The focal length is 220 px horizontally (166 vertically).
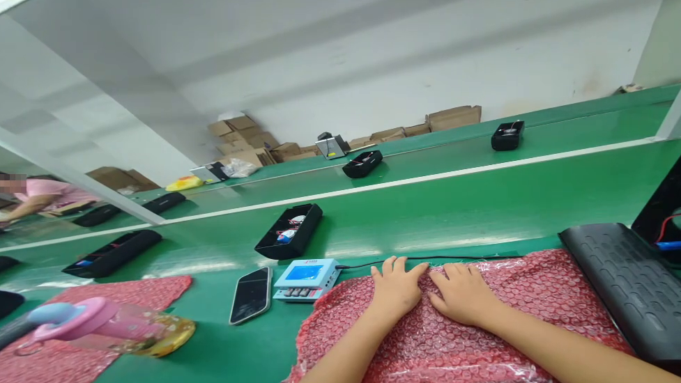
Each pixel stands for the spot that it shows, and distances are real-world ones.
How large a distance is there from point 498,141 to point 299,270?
0.851m

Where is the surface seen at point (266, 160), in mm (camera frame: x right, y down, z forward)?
(-905, -519, 3617)

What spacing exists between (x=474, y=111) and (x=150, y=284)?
325.6 cm

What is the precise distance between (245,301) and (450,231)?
1.550 feet

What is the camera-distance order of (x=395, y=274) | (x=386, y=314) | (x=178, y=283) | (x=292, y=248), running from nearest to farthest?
(x=386, y=314) → (x=395, y=274) → (x=292, y=248) → (x=178, y=283)

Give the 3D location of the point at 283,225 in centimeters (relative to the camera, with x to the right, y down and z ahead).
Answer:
(-15.2, 13.4, 71.8)

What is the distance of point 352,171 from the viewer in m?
1.015

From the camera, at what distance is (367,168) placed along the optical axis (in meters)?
1.015

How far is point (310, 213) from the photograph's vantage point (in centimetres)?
71.8

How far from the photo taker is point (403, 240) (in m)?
0.487

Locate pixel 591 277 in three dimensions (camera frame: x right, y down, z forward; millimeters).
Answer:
(322, 148, 187)

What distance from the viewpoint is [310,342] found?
1.151 feet

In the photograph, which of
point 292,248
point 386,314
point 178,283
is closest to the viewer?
point 386,314

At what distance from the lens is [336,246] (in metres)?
0.595

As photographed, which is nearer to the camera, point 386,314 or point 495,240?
point 386,314

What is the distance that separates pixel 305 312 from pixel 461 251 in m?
0.337

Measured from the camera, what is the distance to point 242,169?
1.931 m

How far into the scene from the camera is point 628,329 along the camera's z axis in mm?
127

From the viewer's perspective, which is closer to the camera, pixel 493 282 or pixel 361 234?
pixel 493 282

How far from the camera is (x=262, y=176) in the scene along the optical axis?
1827mm

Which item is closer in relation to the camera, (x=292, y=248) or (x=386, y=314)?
(x=386, y=314)

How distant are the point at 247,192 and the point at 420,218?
163.3 centimetres

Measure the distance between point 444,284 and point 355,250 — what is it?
27.4 centimetres
